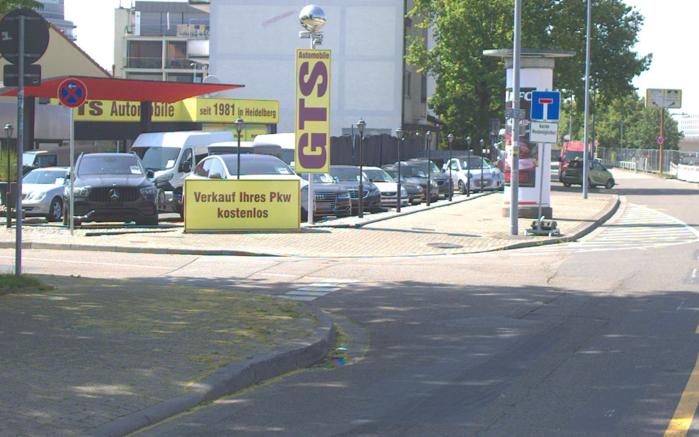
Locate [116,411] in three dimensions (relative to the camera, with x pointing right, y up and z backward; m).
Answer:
(-1.45, -1.19, -10.09)

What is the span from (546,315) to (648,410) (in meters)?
6.48

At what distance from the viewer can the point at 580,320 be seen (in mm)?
16288

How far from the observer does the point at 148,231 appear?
33.3 m

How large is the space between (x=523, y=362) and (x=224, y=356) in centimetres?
256

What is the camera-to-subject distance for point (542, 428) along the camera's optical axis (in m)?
9.97

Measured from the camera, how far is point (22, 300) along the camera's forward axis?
1578 centimetres

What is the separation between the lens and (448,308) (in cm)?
1750

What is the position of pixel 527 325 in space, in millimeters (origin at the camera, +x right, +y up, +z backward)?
(1726, -1031, -15868)

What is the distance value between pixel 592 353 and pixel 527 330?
1864 millimetres

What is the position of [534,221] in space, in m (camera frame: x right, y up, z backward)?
(4.51, -0.06, -39.86)

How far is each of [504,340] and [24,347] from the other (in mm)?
4504

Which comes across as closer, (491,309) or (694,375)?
(694,375)

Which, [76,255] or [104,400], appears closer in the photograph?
[104,400]

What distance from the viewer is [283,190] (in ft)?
109

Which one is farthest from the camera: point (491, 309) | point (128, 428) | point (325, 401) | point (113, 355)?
point (491, 309)

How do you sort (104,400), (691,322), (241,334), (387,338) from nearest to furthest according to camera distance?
(104,400) < (241,334) < (387,338) < (691,322)

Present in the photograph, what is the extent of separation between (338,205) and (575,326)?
83.2 ft

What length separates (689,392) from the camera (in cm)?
1126

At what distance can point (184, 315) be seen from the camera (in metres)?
15.1

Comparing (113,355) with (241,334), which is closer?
(113,355)

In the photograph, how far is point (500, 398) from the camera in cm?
1108

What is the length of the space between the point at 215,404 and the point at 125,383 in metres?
0.70
